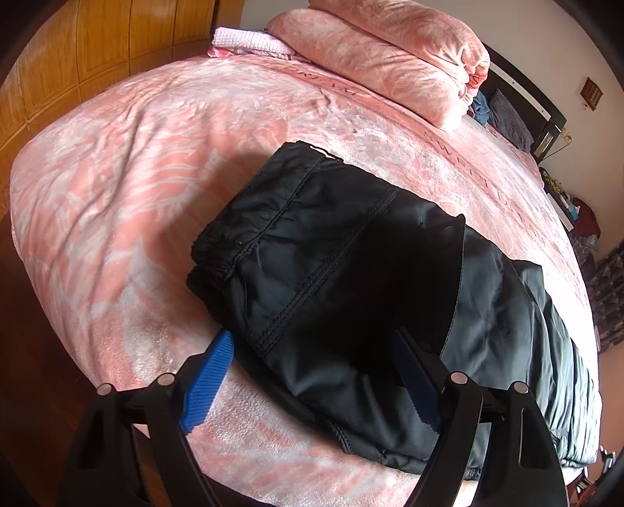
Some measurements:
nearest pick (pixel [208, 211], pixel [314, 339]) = pixel [314, 339]
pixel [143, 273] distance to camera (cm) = 14.0
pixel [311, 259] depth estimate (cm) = 14.2
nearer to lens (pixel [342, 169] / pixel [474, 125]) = pixel [342, 169]
